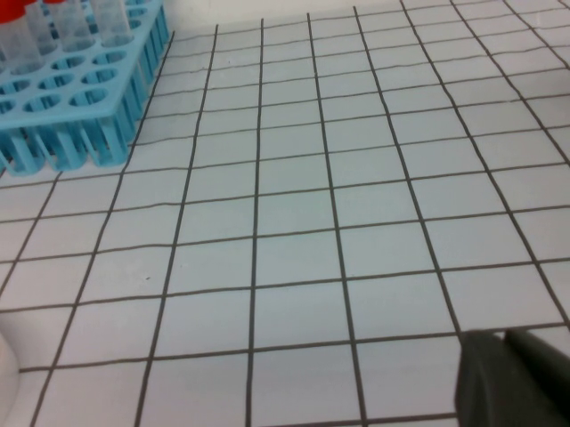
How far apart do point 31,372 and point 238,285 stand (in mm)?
106

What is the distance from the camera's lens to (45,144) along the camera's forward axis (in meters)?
0.37

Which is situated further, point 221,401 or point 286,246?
point 286,246

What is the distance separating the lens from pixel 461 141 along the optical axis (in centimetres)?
35.1

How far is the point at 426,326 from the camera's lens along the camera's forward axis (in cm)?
24.9

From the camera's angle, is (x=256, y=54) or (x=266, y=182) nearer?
(x=266, y=182)

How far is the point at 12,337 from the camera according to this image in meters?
0.28

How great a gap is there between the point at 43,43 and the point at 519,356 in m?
0.42

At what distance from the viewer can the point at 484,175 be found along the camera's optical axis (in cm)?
32.3

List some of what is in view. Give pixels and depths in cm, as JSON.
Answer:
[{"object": "rack", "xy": [81, 116], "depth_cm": 33.9}]

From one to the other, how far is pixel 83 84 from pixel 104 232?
0.362 feet

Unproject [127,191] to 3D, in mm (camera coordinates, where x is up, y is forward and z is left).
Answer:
(19, 355, 99)

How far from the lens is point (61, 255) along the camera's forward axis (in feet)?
1.04

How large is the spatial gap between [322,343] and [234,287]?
0.191ft

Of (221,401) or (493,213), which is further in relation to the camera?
(493,213)

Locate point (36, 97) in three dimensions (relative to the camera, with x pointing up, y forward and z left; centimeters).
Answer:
(8.3, 36.3, 16.2)

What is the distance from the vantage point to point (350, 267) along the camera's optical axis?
282mm

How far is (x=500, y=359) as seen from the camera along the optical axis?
97mm
